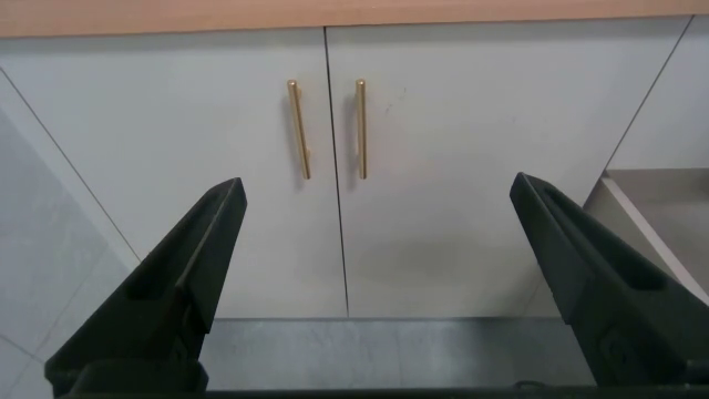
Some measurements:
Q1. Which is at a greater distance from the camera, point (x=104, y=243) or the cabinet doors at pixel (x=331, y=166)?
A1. point (x=104, y=243)

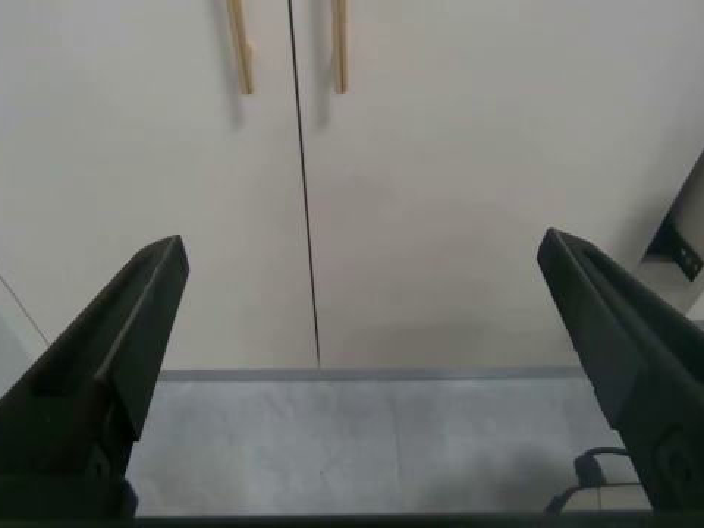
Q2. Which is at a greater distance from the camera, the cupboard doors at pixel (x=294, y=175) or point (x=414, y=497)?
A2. point (x=414, y=497)

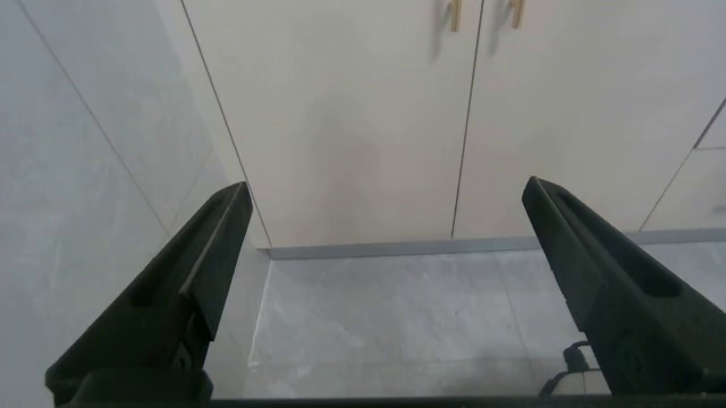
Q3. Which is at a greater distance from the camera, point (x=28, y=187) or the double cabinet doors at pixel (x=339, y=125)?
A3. double cabinet doors at pixel (x=339, y=125)

